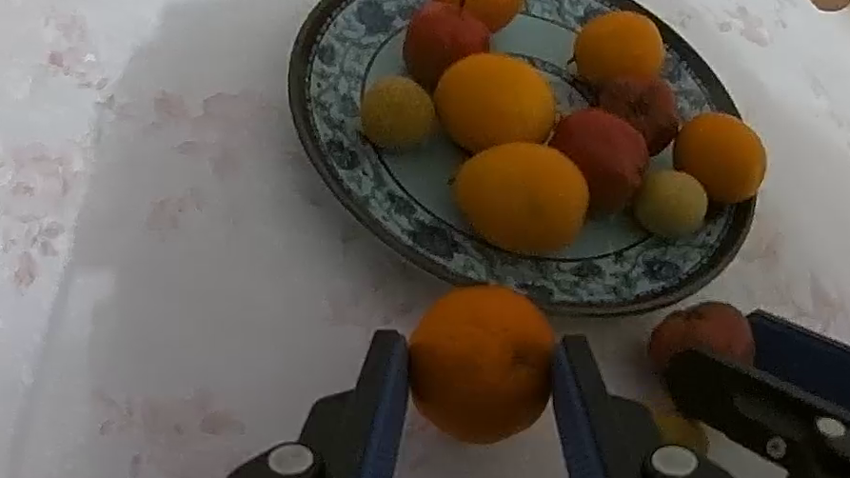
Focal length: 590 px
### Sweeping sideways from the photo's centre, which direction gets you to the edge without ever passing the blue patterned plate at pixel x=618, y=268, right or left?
left

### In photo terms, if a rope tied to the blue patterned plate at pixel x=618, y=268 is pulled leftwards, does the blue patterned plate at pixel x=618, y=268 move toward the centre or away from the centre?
toward the centre

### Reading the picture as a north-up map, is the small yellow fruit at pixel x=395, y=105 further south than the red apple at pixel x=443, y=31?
yes

